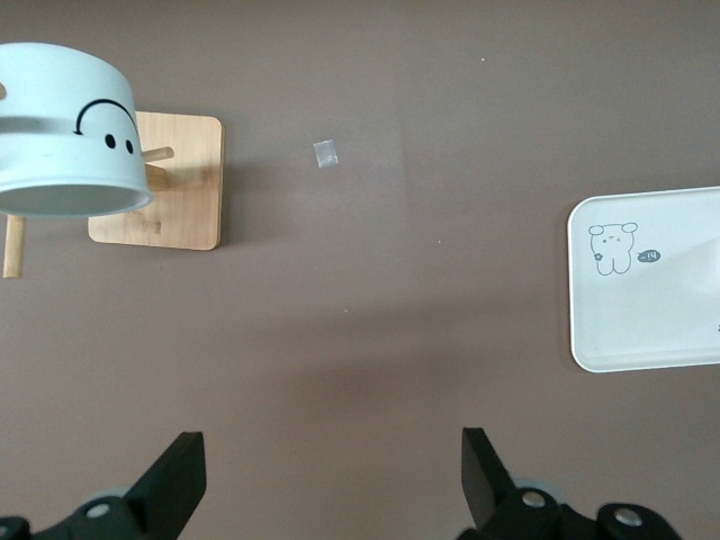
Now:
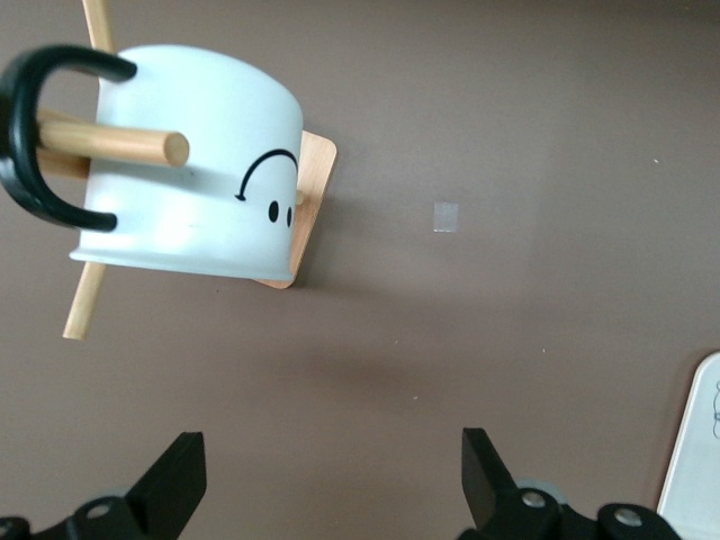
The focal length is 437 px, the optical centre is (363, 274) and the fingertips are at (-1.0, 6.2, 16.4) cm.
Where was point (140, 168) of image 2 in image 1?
out of view
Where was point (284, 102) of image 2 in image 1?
[96, 66]
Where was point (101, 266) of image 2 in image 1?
[19, 221]
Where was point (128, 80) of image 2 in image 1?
out of view
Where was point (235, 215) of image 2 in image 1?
[77, 144]
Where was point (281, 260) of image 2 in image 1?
[130, 174]
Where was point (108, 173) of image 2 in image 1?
out of view
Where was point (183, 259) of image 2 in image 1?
[45, 177]
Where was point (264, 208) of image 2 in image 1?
[101, 139]
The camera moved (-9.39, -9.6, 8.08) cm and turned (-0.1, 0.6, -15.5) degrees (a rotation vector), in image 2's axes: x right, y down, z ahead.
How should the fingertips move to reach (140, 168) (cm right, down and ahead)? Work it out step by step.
In image 1: out of view, so can't triangulate
Estimated depth ≈ 15.9 cm
Right of the camera = (x - centre x) · depth / focal length = (140 - 363) · 15.9 / 437 = -8.1 cm
Down from the camera = (y - centre y) · depth / focal length = (168 - 274) · 15.9 / 437 = -3.9 cm
Offset = (right, down, depth) - fingertips = (-8.1, -3.9, 15.9) - (-1.0, 6.2, 16.4) = (-7.1, -10.1, -0.5) cm
Between the fingers? no
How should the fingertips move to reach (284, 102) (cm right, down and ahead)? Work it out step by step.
In image 1: (96, 66)
Lens distortion: small
With the camera's turn undone = (96, 66) rotated by (0.1, -0.6, 15.5) degrees = (156, -1)
Disparity in x = 156 - 284 = -128 px
Pixels from centre = 156 - 363 = -207 px
Depth = (focal length · move right - pixels from centre · move ahead) / disparity = (437 · (-9.39) - (-207) · 8.08) / (-128) = (-4103.43 - (-1672.56)) / (-128) = -2430.87 / (-128) = 19.0 cm
Right of the camera = (x - centre x) · depth / focal length = (284 - 363) · 19.0 / 437 = -3.4 cm
Down from the camera = (y - centre y) · depth / focal length = (102 - 274) · 19.0 / 437 = -7.5 cm
Offset = (right, down, depth) - fingertips = (-3.4, -7.5, 19.0) - (-1.0, 6.2, 16.4) = (-2.4, -13.7, 2.6) cm
Between the fingers? no
